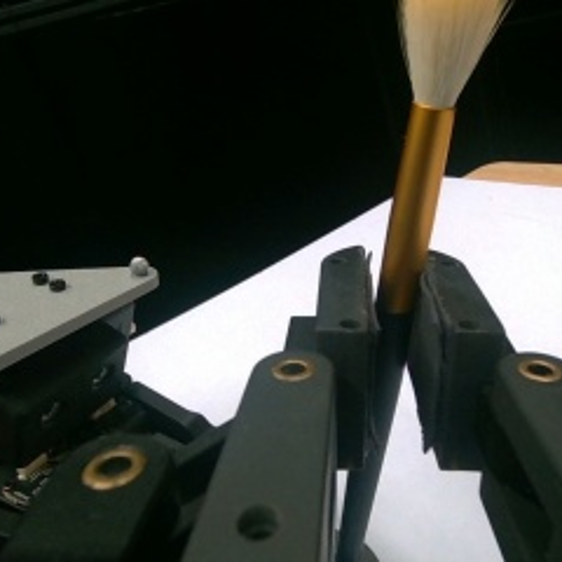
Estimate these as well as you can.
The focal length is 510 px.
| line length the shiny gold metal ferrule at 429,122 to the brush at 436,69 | 0.8 centimeters |
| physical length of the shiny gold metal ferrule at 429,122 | 3.8 centimeters |
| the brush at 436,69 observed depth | 8.0 centimeters |
